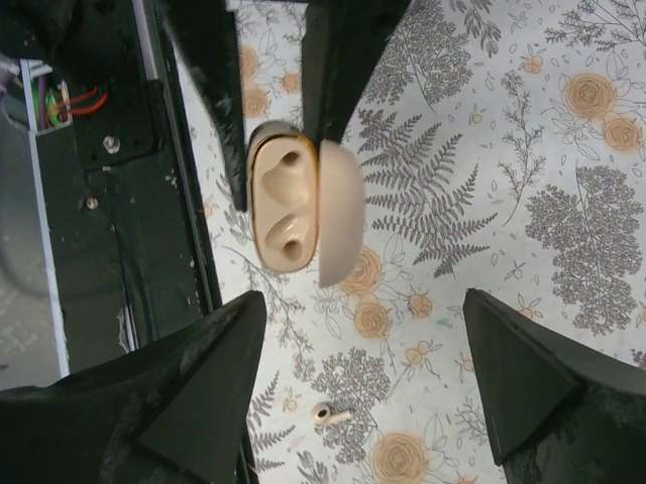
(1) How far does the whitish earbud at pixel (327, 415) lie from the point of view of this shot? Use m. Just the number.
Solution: 0.328
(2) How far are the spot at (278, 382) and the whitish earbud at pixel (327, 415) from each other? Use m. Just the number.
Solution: 0.047
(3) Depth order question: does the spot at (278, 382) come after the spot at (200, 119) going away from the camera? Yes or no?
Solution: no
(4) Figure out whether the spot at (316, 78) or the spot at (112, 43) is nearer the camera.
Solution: spot at (316, 78)
